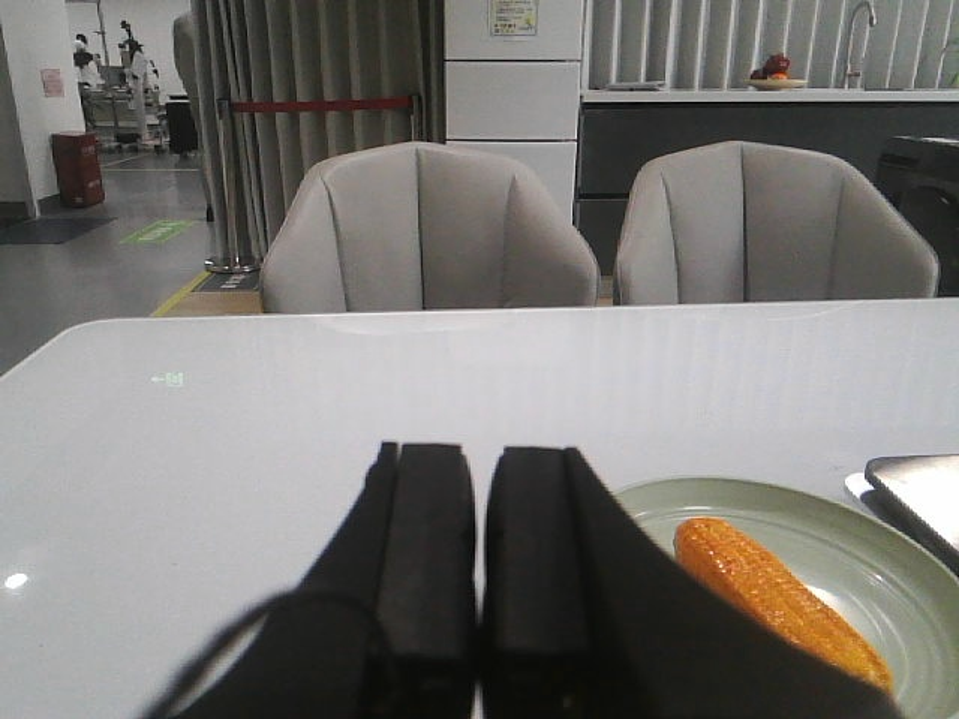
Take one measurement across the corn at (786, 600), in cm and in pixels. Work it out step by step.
Actual size ≈ 12.1 cm
Edges: (677, 528), (889, 669)
Apparent size = √((889 − 677)² + (669 − 528)²) = 255 px
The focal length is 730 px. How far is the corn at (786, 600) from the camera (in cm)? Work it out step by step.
Depth = focal length × actual size ÷ apparent size = 730 × 12.1 ÷ 255 = 34.6 cm
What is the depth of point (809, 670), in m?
0.065
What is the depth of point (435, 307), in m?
1.171
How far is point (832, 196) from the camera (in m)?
1.173
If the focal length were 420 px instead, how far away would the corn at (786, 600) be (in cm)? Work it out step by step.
Depth = focal length × actual size ÷ apparent size = 420 × 12.1 ÷ 255 = 19.9 cm
